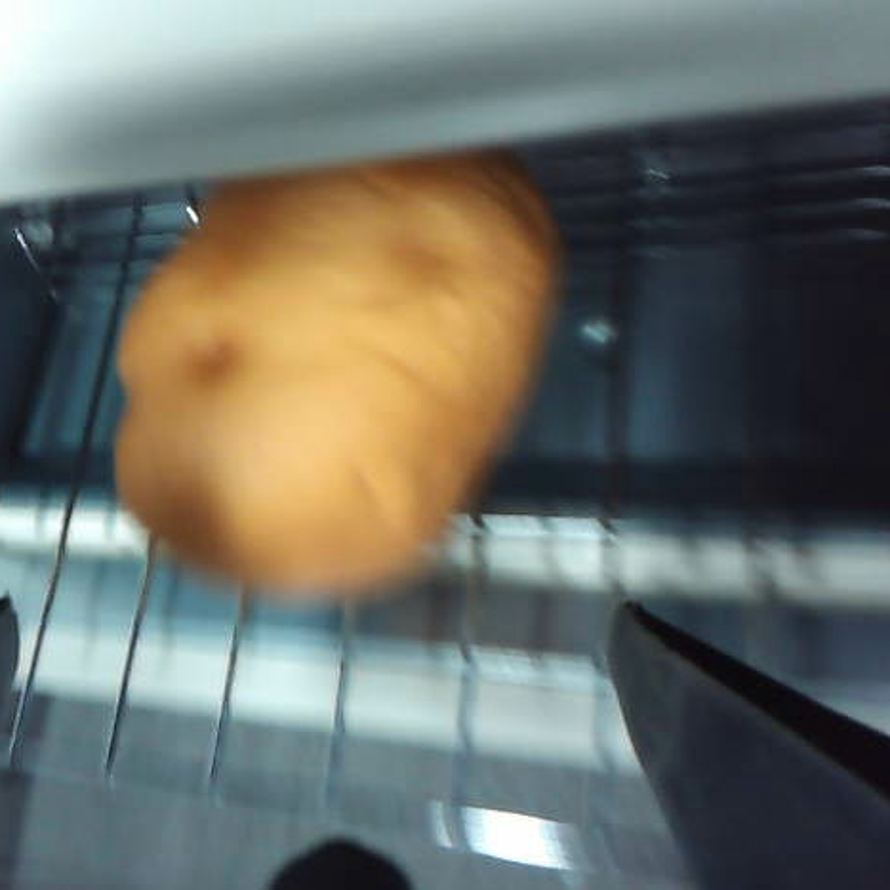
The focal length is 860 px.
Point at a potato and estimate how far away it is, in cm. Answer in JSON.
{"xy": [328, 353], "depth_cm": 12.0}
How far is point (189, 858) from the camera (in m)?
0.245
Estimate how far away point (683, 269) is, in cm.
21.3
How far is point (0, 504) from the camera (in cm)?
24.9
